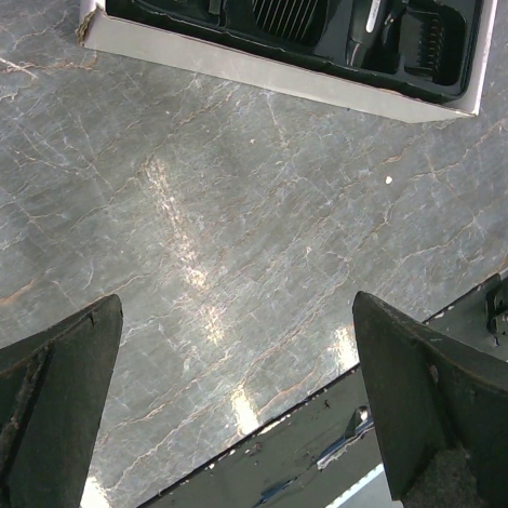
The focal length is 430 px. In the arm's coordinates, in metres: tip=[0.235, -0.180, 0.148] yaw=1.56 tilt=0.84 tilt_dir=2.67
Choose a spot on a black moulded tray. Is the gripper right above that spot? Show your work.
Black moulded tray: at (311, 43)
Where the gripper would land: (142, 250)
Error right in the picture ≈ 0.090 m
Error up in the picture ≈ 0.122 m
Picture right, in the arm's axes = (cos(yaw), sin(yaw)) = (cos(1.56), sin(1.56)) = (0.011, 1.000)
Picture up, in the arm's axes = (-sin(yaw), cos(yaw)) = (-1.000, 0.011)
Move = error right · picture right + error up · picture up = 0.090 · (0.011, 1.000) + 0.122 · (-1.000, 0.011) = (-0.121, 0.091) m
New position = tip + move = (0.235, -0.180) + (-0.121, 0.091) = (0.114, -0.089) m
Distance to move = √((-0.121)² + 0.091²) = 0.151 m
Lined up (within 0.02 m)? 0.151 ≥ 0.02, so no
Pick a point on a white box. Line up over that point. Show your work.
White box: at (107, 32)
Where the gripper would land: (142, 250)
Error right in the picture ≈ -0.022 m
Error up in the picture ≈ 0.118 m
Picture right, in the arm's axes = (cos(yaw), sin(yaw)) = (cos(1.56), sin(1.56)) = (0.011, 1.000)
Picture up, in the arm's axes = (-sin(yaw), cos(yaw)) = (-1.000, 0.011)
Move = error right · picture right + error up · picture up = -0.022 · (0.011, 1.000) + 0.118 · (-1.000, 0.011) = (-0.118, -0.021) m
New position = tip + move = (0.235, -0.180) + (-0.118, -0.021) = (0.117, -0.201) m
Distance to move = √((-0.118)² + (-0.021)²) = 0.120 m
Lined up to begin with (within 0.02 m)? 0.120 ≥ 0.02, so no
